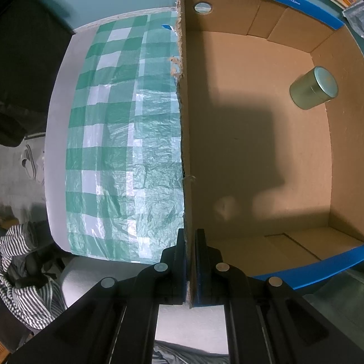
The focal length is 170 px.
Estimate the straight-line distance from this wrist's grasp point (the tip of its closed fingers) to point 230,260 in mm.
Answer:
58

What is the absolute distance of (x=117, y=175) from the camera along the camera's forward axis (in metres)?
0.20

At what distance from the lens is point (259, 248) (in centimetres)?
16.6

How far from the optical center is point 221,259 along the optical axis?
0.09 meters

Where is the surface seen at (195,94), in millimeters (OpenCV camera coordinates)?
(16, -106, 189)

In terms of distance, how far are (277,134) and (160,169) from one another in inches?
6.05

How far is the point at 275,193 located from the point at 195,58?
0.20 m

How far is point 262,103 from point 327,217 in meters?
0.20

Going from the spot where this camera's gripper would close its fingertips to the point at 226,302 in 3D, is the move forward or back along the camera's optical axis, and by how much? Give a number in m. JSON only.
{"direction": "back", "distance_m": 0.070}

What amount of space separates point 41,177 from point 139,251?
1223mm

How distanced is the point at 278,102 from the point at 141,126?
0.18m

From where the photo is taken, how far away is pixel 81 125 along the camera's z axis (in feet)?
0.65

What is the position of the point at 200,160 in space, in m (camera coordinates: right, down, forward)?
(0.021, -0.025, 0.194)

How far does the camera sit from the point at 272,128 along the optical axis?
0.19 meters

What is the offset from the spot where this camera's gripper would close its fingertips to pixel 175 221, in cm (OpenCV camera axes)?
(-1.3, 0.7, 7.4)

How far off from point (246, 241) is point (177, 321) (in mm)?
321

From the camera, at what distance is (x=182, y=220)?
7.97 inches

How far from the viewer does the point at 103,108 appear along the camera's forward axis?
19.6cm

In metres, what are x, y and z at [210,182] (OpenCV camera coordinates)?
(0.033, 0.000, 0.196)

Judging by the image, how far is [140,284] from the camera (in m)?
0.07

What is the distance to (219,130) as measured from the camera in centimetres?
19.1

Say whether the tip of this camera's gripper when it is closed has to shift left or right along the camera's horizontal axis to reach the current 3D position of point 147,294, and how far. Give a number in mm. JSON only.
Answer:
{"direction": "left", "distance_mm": 19}
